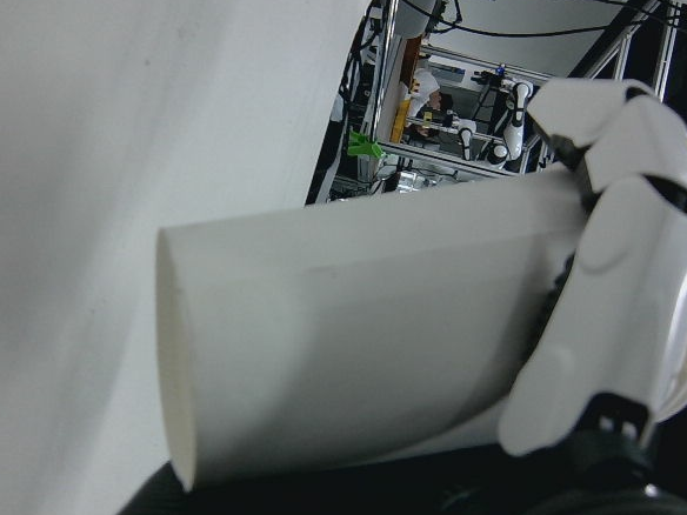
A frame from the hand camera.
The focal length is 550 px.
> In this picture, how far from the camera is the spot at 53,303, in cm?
approximately 18.6 centimeters
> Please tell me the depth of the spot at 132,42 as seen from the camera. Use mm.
approximately 191 millimeters
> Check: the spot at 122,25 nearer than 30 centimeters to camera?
yes
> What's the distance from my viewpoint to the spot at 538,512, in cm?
approximately 8.5 centimeters
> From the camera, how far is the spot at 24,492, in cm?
approximately 20.2 centimeters
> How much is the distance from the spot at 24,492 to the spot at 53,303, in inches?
approximately 3.0 inches
